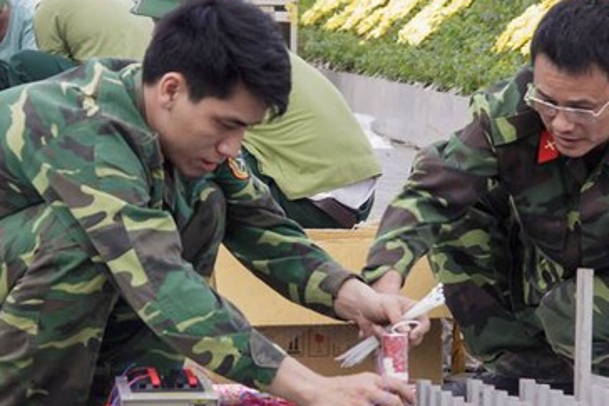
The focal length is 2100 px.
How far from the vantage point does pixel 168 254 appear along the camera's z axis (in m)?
4.44

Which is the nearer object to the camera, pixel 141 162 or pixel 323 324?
pixel 141 162

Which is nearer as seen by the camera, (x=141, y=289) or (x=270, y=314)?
(x=141, y=289)

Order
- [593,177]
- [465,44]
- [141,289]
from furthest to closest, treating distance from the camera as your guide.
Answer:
1. [465,44]
2. [593,177]
3. [141,289]

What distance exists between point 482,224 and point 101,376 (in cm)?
131

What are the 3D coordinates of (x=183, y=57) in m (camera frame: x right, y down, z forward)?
(-0.26, -0.31, 4.47)

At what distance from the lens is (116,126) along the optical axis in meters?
4.54

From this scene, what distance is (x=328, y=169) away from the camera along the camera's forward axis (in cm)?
665

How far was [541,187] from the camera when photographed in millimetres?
5552

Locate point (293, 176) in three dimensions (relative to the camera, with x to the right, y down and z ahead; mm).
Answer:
(-34, -84, 6632)

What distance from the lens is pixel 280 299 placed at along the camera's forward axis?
5874 millimetres

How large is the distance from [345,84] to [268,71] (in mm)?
11753

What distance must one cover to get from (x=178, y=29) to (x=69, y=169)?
0.38 metres

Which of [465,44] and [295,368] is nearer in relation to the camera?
[295,368]

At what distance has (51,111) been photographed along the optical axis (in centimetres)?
462

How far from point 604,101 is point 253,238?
0.93 m

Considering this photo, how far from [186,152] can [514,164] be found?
4.06ft

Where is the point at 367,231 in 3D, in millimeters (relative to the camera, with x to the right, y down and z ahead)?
(179, 81, 5993)

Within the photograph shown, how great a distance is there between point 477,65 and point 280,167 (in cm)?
692

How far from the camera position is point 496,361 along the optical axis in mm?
5893

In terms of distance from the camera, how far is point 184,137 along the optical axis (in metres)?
4.55

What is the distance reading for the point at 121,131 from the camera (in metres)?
4.55

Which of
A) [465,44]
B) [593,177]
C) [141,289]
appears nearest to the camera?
[141,289]
